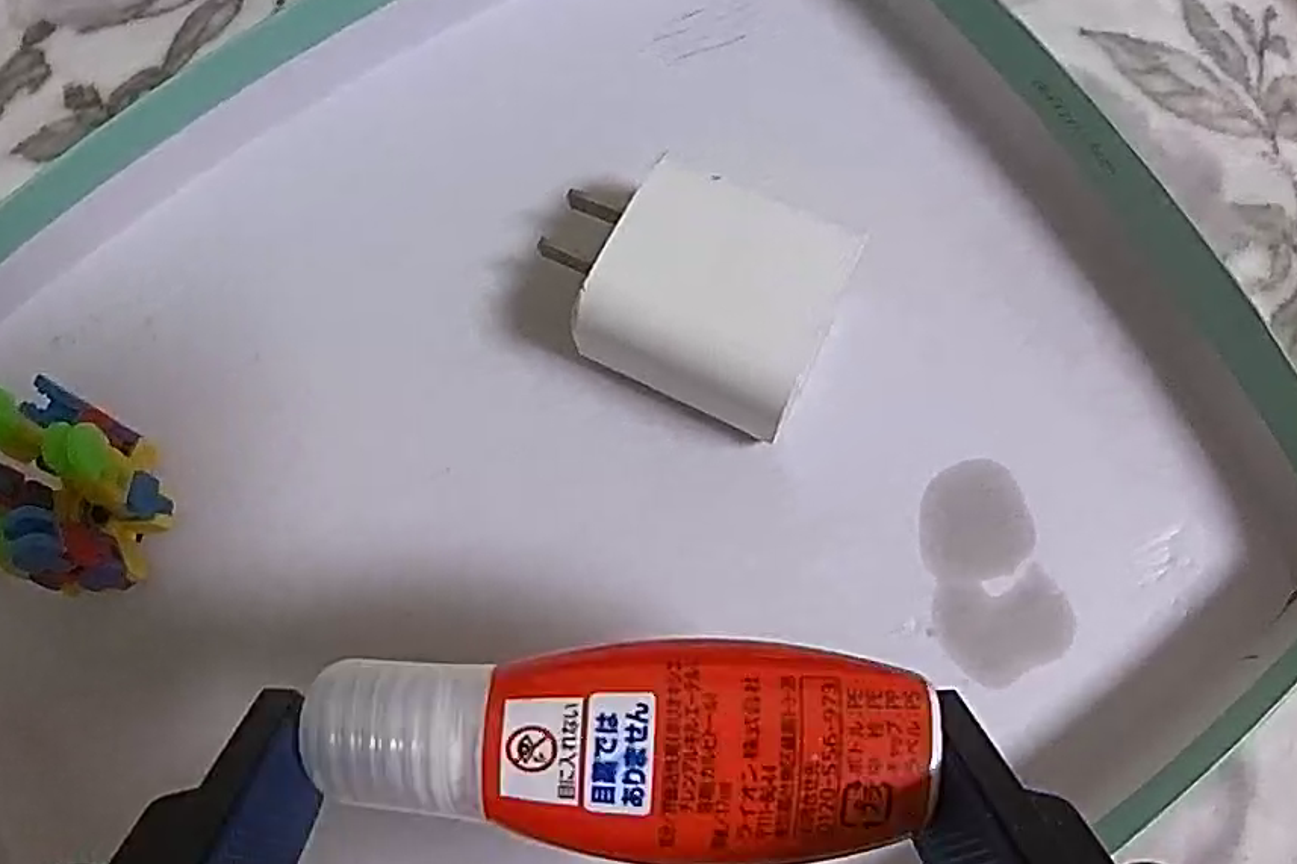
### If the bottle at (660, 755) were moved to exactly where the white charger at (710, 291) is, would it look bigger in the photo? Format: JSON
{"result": "no"}

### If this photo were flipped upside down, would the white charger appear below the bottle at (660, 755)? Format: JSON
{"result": "yes"}

